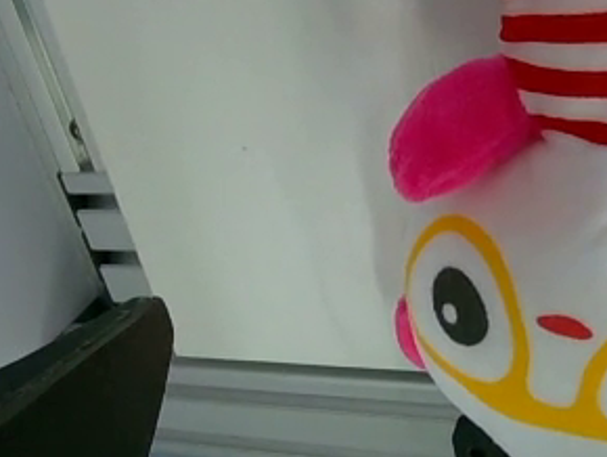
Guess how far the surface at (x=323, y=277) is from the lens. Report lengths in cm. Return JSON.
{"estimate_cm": 32.1}

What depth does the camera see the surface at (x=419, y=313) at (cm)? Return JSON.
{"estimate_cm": 22.8}

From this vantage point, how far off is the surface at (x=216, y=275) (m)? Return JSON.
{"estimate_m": 0.343}

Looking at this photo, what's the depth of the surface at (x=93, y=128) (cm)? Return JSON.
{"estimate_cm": 32.7}

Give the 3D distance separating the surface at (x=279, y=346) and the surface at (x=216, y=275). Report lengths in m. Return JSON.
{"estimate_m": 0.041}

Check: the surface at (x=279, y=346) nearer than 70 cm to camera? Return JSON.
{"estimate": true}

